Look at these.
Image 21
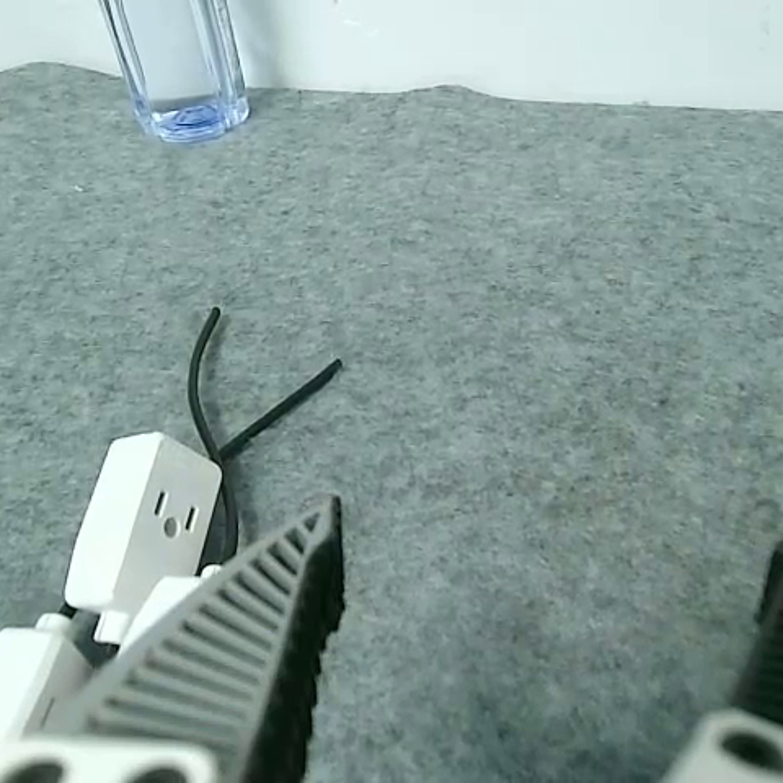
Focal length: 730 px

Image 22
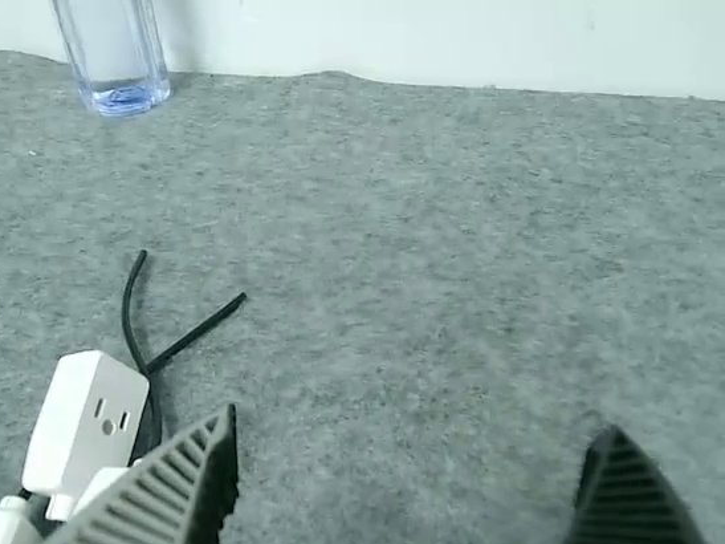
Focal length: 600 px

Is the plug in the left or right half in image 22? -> left
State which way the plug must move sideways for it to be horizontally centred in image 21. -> right
